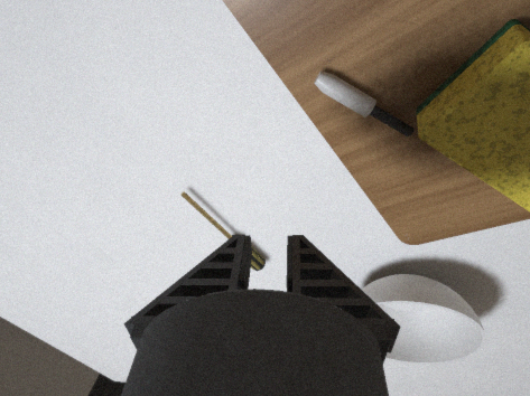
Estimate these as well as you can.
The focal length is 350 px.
Prompt: On which side, left or right, of the fingers is the spot at pixel [498, 1]?
Response: Right

Prompt: How much lateral travel brings the tool tip in line with the spot at pixel [389, 84]?
Response: Right: 64mm

Prompt: Which way should the end effector shift to line up with the plug, left or right?
Response: Right

Prompt: How far is the screwdriver at pixel [257, 256] laterally from where the fingertips are?
Response: Left: 22mm

Prompt: Distance the end effector must still advance to draw even with the bowl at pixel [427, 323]?
Response: 84mm

Prompt: Does the direction the gripper faces take it within 50mm of the spot at pixel [277, 158]?
Response: Yep

